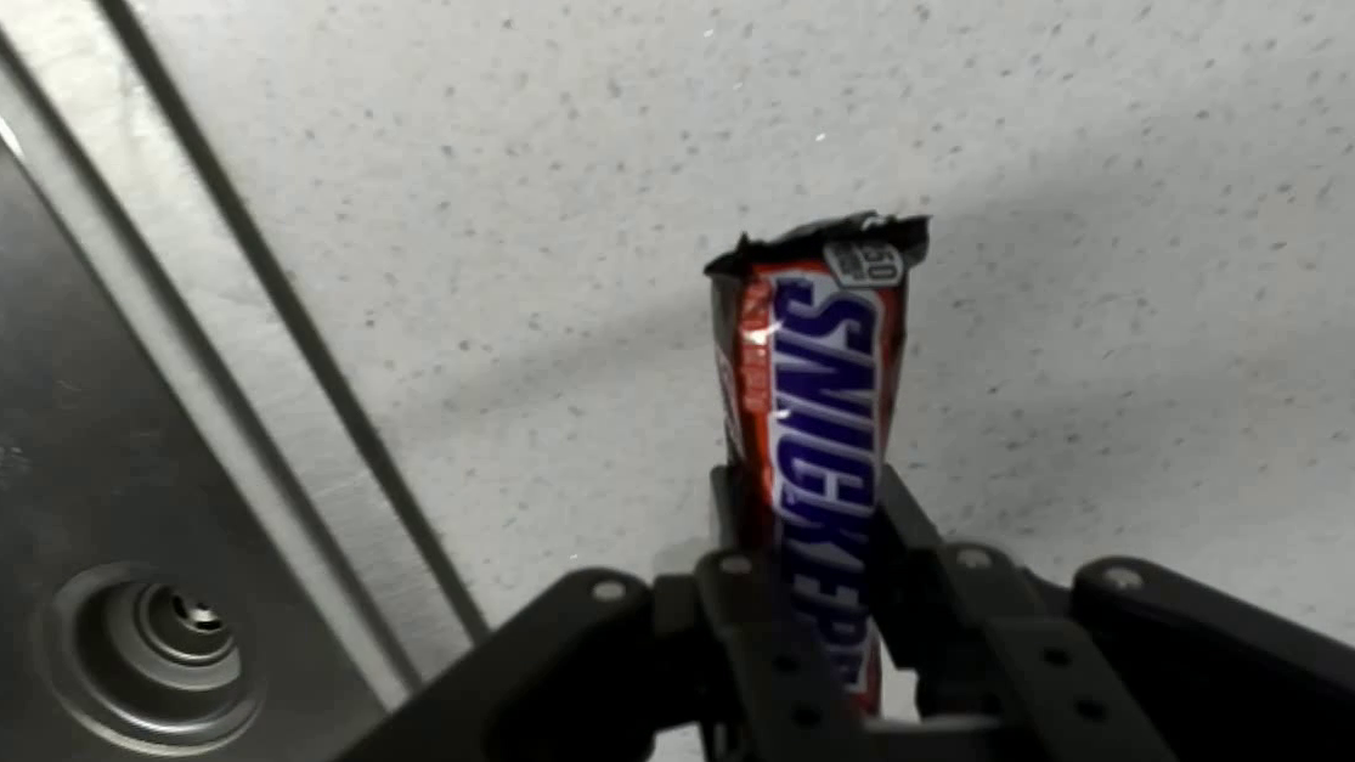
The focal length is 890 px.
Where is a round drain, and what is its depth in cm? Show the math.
Position in the image: (146, 670)
Opposite edges: (51, 600), (242, 728)
Size in pixels = √((242 - 51)² + (728 - 600)²) = 230 px
Physical size ≈ 11.5 cm
Depth = focal length · physical size / size in pixels = 890 · 11.5 / 230 = 44.5 cm
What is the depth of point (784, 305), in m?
0.13
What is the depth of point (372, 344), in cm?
25.8
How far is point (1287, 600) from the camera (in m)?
0.29
